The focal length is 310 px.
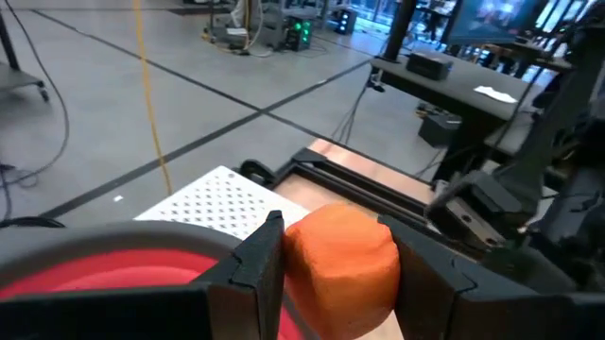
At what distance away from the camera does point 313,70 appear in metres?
4.01

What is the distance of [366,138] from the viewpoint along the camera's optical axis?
108.34 inches

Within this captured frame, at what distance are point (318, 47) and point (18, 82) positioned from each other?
3.91 m

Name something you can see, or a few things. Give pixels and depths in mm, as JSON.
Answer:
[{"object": "orange fruit", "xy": [342, 260], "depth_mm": 81}]

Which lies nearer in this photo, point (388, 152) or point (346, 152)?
point (346, 152)

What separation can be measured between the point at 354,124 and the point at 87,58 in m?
2.67

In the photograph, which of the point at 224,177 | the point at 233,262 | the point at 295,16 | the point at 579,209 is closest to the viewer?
the point at 233,262

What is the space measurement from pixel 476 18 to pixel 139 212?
5.346 feet

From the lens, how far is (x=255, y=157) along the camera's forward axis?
217.3 cm

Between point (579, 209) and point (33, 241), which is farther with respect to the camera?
point (579, 209)

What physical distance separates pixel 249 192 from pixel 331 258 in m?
0.28

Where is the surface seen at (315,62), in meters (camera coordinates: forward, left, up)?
(4.301, -0.145, 1.551)

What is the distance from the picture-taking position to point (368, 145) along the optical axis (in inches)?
104.08

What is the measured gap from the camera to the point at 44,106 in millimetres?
2159

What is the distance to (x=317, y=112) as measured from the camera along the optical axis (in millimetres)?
2973

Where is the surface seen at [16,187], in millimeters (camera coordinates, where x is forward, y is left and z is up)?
(1534, 1461, -74)

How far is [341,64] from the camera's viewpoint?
14.652 ft

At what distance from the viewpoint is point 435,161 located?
104.69 inches
